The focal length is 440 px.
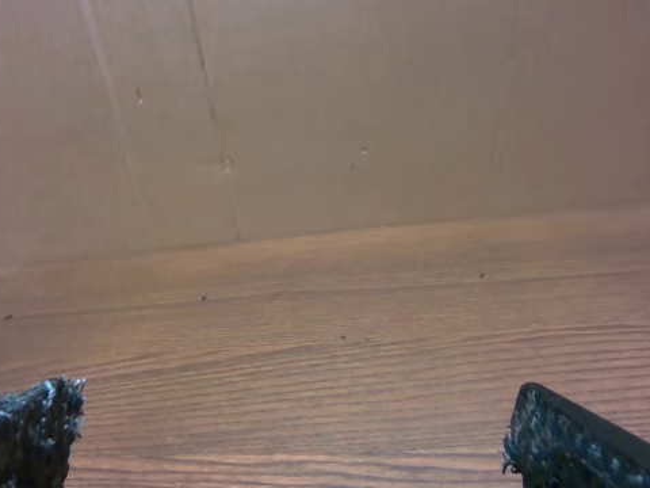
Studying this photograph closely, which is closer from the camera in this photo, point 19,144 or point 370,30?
point 370,30

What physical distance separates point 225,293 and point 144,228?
228 millimetres

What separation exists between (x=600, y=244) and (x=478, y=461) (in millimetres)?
341

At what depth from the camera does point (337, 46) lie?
0.55 metres

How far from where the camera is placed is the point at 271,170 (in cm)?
61.7

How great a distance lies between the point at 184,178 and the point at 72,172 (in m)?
0.17

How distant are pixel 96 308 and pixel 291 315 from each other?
25.9 centimetres

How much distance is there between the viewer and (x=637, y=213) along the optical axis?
1.876ft

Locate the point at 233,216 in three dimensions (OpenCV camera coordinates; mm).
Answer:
(-137, -41, 649)

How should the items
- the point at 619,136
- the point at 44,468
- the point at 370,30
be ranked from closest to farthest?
the point at 44,468 < the point at 370,30 < the point at 619,136

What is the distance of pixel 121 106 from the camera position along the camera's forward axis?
59.1cm

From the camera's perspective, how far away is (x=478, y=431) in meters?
0.31

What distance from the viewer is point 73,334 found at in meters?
0.48

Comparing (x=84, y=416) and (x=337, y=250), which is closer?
(x=84, y=416)

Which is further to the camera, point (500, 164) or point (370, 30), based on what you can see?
point (500, 164)

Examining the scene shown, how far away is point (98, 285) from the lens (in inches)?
23.20

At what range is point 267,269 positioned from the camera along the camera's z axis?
0.57 meters

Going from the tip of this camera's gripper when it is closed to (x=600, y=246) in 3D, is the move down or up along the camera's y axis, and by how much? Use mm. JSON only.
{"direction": "up", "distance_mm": 32}

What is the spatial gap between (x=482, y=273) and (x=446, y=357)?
14.7cm

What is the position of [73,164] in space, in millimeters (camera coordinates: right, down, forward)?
(-374, -118, 629)

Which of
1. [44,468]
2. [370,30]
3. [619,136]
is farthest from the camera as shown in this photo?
[619,136]

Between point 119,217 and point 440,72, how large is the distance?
50.3 centimetres

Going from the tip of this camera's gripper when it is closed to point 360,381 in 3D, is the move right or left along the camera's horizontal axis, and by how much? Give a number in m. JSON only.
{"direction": "right", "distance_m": 0.034}

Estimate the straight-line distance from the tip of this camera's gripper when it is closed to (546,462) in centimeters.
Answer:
4.9

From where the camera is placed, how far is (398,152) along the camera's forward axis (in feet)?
1.96

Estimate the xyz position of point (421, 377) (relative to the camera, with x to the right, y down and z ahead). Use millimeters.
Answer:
(78, 109, 362)

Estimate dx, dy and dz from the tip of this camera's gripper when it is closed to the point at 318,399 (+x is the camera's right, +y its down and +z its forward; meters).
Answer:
(0.000, 0.090, 0.258)
